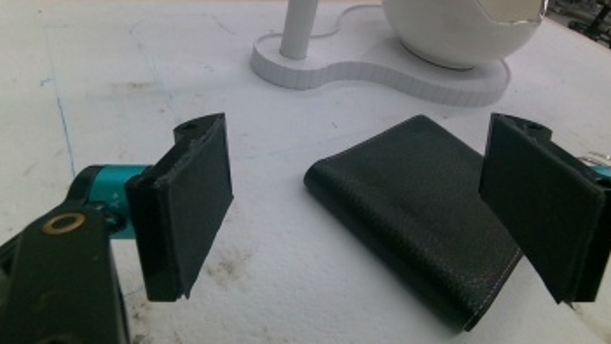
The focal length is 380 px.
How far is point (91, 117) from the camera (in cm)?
20.0
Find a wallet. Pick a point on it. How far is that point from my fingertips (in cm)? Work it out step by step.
Where the fingertips would meet: at (355, 159), depth ≈ 11.4 cm
Wallet: at (419, 208), depth ≈ 18.4 cm
Ahead = object depth - fingertip depth = 18.4 - 11.4 = 7.0 cm
Right of the fingertips ≈ 3.7 cm
Down from the fingertips ≈ 2.9 cm
Total distance = sqrt(ahead^2 + right^2 + down^2) = sqrt(7.0^2 + 3.7^2 + 2.9^2) = 8.4 cm
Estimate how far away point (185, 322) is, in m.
0.13
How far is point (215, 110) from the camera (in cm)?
22.9
